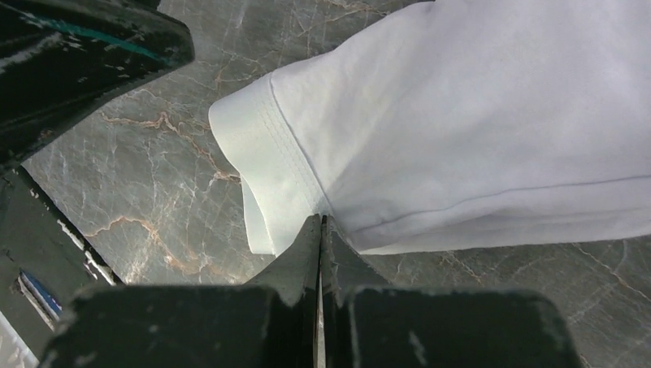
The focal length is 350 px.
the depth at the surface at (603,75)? Approx. 10.5 cm
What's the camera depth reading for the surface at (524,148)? Approx. 11.3 cm
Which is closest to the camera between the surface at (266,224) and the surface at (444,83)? The surface at (444,83)
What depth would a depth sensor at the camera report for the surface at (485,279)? Approx. 14.1 cm
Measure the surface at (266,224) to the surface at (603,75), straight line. Approx. 13.2 cm
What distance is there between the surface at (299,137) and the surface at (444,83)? Approx. 5.6 cm
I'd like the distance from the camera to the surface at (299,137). Approx. 13.6 cm
